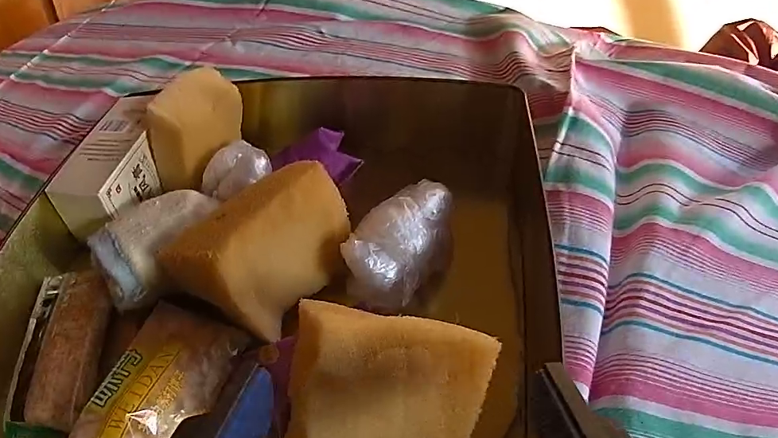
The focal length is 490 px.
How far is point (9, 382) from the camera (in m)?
0.20
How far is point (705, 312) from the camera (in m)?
0.22
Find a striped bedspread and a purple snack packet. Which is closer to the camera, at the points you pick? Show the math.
Striped bedspread: at (770, 273), depth ≈ 24.0 cm
Purple snack packet: at (320, 147), depth ≈ 26.8 cm
Depths: 24.0 < 26.8
Closer to the camera: striped bedspread
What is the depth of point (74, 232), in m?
0.26
